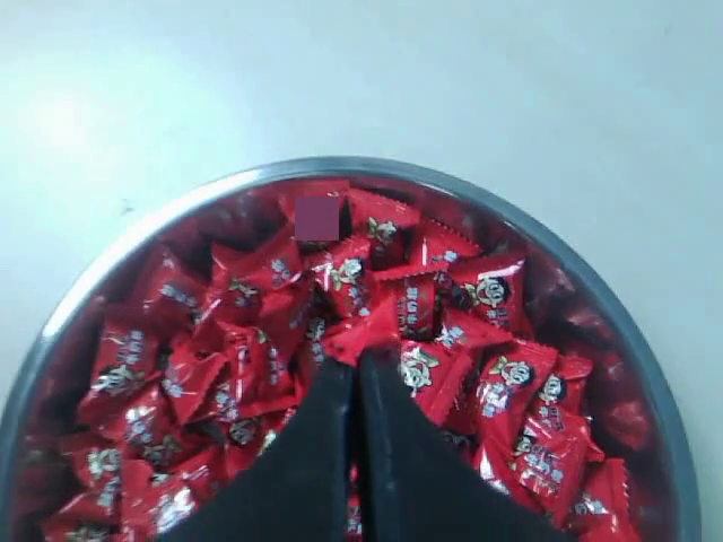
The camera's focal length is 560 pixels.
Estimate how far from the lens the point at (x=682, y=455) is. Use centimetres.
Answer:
18.5 cm from the camera.
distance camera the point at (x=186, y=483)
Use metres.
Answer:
0.197 m or so.
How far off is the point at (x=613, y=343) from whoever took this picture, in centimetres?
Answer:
The point at (x=613, y=343) sits about 20.2 cm away.
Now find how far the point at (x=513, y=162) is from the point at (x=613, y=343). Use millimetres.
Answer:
About 100 mm apart.
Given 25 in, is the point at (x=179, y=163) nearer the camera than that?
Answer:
Yes.
